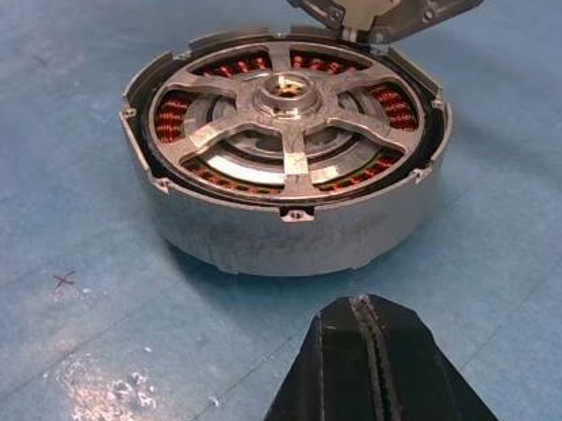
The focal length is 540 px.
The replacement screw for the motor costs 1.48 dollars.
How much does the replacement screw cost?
1.48 dollars
Relative to point (171, 389), how far back does point (148, 222) sit? A rough figure will do.
Just about 4 centimeters.
How far is point (364, 201) from me, looking through this camera? A rough figure will do.
Depth: 13 centimeters.
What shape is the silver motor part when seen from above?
Round
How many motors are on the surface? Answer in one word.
One
Estimate the distance between the camera and point (60, 53). A rough figure will do.
Its depth is about 25 centimeters.
Let me know the depth of the spoked rotor at (283, 119). A rough figure will do.
It's about 16 centimeters away.
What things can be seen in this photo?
A motor with copper coils, dark gripper parts, a blue surface
